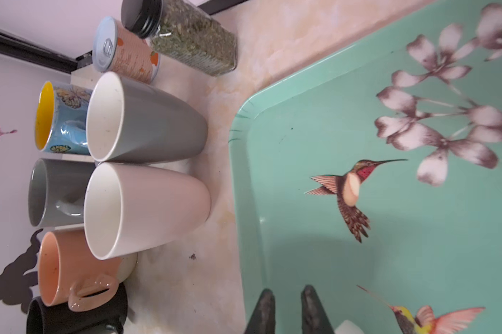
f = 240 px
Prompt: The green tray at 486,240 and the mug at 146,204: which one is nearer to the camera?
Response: green tray

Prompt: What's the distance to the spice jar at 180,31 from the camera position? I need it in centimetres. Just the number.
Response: 22.1

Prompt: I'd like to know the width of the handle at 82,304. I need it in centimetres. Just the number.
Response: 3.3

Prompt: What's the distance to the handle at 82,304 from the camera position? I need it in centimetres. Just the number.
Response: 28.6

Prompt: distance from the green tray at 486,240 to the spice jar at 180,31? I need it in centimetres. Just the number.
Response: 27.9

